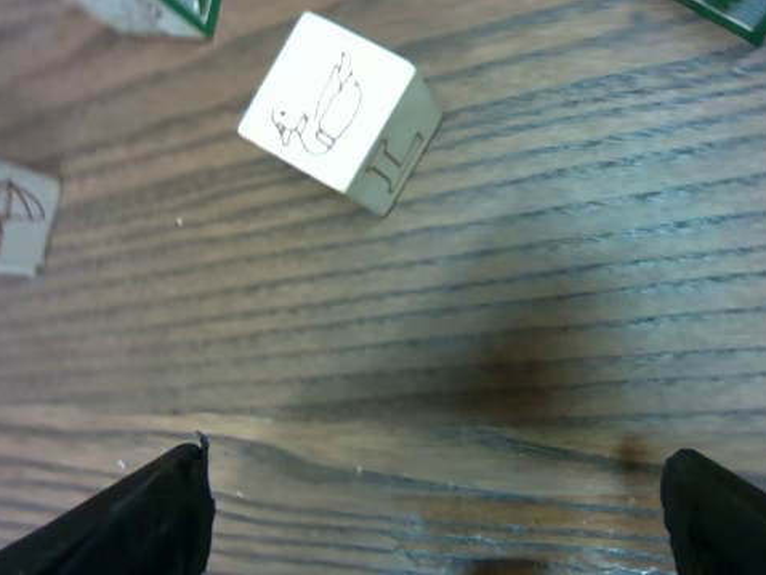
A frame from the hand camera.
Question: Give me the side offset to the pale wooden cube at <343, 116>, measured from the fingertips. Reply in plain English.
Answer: The horizontal offset in the image from the tool tip to the pale wooden cube at <343, 116> is 2.2 centimeters to the left.

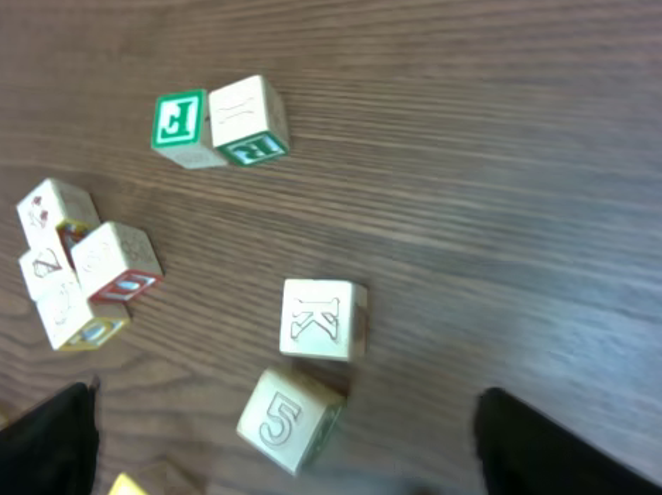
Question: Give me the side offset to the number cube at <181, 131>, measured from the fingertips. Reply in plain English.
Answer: The horizontal offset in the image from the tool tip to the number cube at <181, 131> is 6.0 centimeters to the left.

